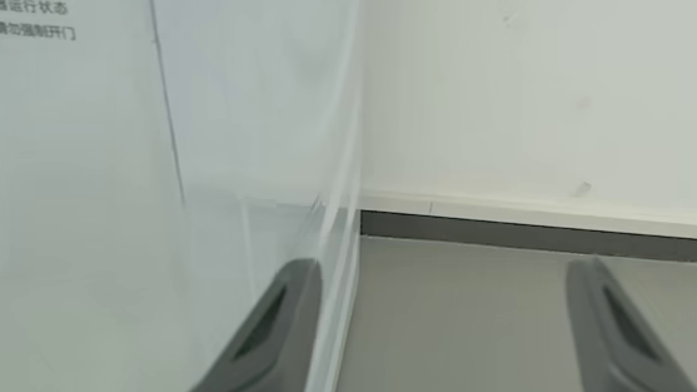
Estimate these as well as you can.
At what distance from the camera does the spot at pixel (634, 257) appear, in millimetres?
875 millimetres
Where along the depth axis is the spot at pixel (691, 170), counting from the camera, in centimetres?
80.3 centimetres
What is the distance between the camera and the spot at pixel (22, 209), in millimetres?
214 millimetres
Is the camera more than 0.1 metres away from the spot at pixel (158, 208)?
Yes
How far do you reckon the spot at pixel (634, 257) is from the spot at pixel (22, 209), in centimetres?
85.3 centimetres
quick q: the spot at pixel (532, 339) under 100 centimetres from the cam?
Yes
